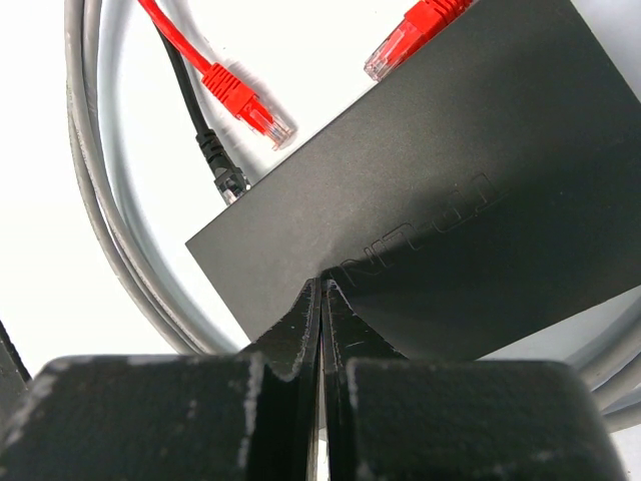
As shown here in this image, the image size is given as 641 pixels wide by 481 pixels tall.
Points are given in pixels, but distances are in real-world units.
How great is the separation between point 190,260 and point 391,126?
11.8cm

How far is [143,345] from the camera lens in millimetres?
211

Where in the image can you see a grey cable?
(95,190)

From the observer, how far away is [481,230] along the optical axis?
12.3 centimetres

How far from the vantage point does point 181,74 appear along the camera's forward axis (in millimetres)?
169

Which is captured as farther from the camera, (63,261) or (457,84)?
(63,261)

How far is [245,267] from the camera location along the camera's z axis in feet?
0.501

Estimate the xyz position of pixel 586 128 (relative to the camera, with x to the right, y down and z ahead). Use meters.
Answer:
(0.074, -0.032, 0.109)

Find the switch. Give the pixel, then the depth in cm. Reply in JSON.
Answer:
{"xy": [451, 200], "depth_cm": 12.4}

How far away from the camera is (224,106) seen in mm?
162

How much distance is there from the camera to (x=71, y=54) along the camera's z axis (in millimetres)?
175

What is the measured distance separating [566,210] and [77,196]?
8.91 inches

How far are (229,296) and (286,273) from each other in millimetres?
28

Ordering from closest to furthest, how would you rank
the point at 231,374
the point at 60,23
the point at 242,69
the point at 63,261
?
the point at 231,374 → the point at 242,69 → the point at 60,23 → the point at 63,261

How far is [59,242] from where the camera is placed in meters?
0.220

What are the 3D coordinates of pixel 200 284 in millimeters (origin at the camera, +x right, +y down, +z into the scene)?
(-61, 20, 192)

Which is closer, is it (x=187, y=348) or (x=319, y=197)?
(x=319, y=197)

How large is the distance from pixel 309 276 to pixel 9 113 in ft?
0.664

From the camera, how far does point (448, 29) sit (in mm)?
117

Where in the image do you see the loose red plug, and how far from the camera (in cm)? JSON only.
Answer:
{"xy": [248, 110], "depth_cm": 15.7}
